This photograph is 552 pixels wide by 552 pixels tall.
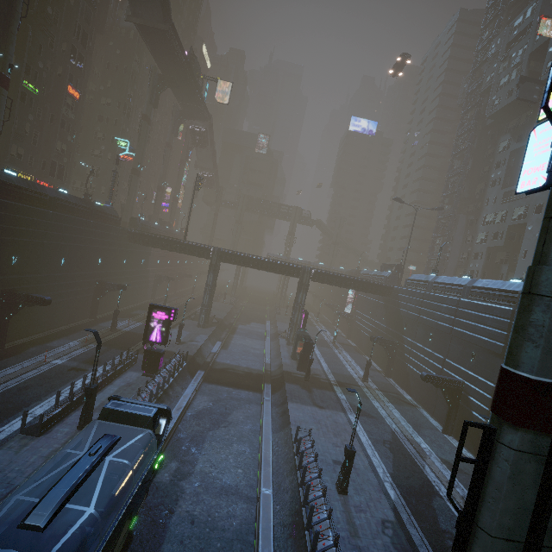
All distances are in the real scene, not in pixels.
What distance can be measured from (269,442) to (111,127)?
54901 millimetres

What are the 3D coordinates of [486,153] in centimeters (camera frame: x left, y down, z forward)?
(-3660, -2142, 4809)

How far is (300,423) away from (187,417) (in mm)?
8514

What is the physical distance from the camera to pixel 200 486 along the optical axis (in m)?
14.9

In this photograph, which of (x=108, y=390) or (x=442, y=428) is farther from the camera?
(x=442, y=428)

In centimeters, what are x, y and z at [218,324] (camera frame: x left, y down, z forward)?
(936, 796, 4506)

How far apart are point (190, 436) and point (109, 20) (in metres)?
65.3

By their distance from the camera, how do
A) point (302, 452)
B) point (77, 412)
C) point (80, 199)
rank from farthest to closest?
1. point (80, 199)
2. point (77, 412)
3. point (302, 452)

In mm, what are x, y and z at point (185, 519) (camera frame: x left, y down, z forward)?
(4258, 11401, 12914)

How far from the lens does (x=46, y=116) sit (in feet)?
116

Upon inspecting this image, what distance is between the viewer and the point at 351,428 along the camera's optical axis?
2192 cm

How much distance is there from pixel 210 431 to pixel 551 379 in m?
19.4

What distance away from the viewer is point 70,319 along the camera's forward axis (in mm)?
31375

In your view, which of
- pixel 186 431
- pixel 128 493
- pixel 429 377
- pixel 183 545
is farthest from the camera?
pixel 429 377

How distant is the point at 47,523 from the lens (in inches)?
258

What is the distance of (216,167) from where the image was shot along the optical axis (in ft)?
236

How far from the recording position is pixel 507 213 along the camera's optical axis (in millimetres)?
40750

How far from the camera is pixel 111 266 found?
1478 inches

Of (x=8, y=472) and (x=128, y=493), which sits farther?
(x=8, y=472)

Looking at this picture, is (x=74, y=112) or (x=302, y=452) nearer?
(x=302, y=452)

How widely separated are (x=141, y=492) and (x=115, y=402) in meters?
3.38

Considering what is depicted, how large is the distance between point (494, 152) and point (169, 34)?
52628 millimetres

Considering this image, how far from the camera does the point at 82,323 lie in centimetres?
3212
